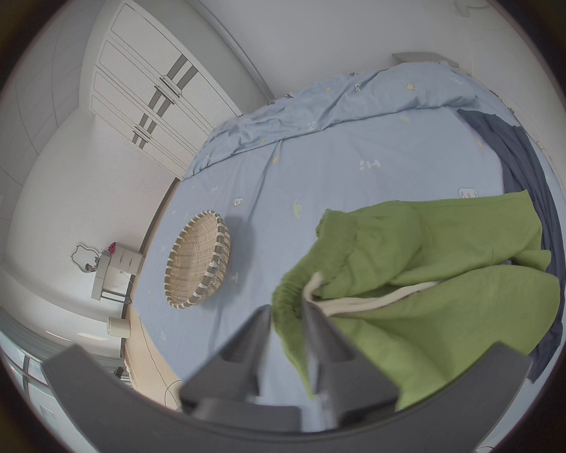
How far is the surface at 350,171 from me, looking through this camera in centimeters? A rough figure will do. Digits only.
33
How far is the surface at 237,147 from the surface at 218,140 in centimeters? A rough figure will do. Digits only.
21
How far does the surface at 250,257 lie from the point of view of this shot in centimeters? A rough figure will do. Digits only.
36
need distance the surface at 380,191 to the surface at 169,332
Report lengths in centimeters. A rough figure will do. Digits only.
74
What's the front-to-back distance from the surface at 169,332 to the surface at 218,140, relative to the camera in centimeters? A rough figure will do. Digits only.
37
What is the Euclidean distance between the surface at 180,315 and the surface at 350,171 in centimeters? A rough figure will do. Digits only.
65
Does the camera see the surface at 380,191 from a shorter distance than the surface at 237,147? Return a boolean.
True
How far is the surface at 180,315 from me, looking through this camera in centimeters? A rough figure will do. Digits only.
39
